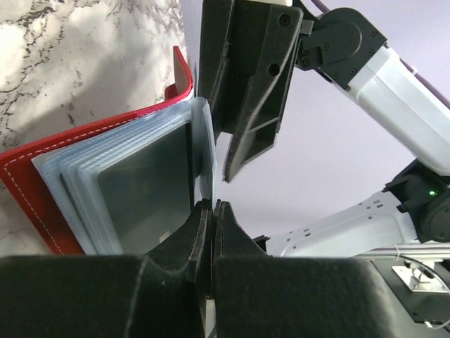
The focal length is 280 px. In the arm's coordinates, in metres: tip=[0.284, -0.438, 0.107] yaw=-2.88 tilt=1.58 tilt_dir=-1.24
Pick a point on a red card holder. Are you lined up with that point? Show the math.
Red card holder: pixel (21, 177)
Where the gripper would land if it went straight down: (164, 210)
Error right in the image ~ -0.046 m
Error up in the image ~ -0.014 m, after correcting for the viewing angle (in raw pixels, the point is above the landing spot)
Image right, in the arm's axes = (cos(yaw), sin(yaw)) = (cos(-2.88), sin(-2.88)) = (-0.966, -0.259)
Image up, in the arm's axes = (-sin(yaw), cos(yaw)) = (0.259, -0.966)
Move = error right * image right + error up * image up = -0.046 * (-0.966, -0.259) + (-0.014) * (0.259, -0.966) = (0.041, 0.025) m
Goal = tip + move = (0.284, -0.438) + (0.041, 0.025) = (0.325, -0.413) m
Length of the move = sqrt(0.041**2 + 0.025**2) = 0.048 m
Lined up (within 0.02 m)? 0.048 >= 0.02, so no
